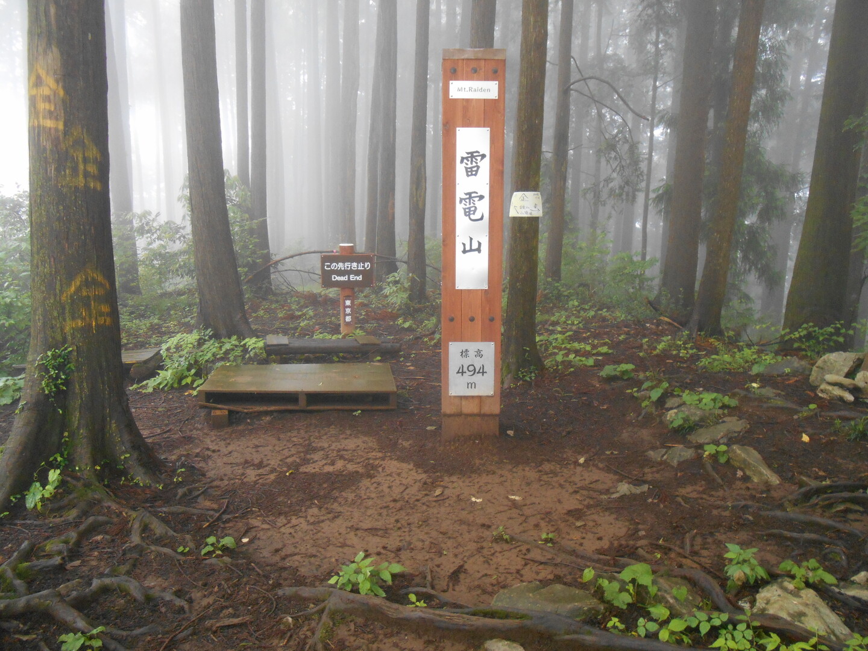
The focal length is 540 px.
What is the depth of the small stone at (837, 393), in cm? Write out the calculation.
Endpoints: (817, 388), (854, 399)
True size ≈ 37.6 cm
Apparent size = √((854 − 817)² + (399 − 388)²) = 39 px
Distance from the camera = focal length × true size / apparent size = 540 × 37.6 / 39 = 520.6 cm
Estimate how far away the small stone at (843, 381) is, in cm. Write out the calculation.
Endpoints: (823, 377), (858, 386)
True size ≈ 34.9 cm
Apparent size = √((858 − 823)² + (386 − 377)²) = 36 px
Distance from the camera = focal length × true size / apparent size = 540 × 34.9 / 36 = 523.5 cm
